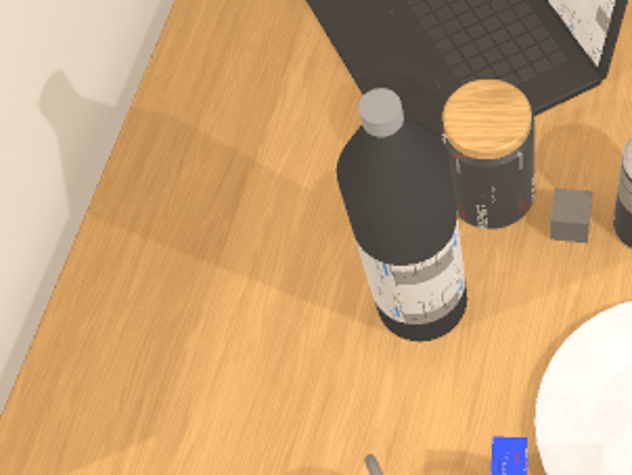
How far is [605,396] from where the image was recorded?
3.062 feet

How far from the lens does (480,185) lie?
97.0cm

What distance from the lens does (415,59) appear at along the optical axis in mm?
1146

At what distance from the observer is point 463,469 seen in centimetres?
92.9

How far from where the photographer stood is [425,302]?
92.7 cm

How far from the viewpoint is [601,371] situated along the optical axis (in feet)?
3.091

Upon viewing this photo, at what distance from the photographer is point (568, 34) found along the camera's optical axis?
3.698 feet

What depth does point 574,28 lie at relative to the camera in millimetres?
1108

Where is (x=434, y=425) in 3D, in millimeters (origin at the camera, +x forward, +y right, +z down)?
(955, 107, 172)

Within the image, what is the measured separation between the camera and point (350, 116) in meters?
1.140
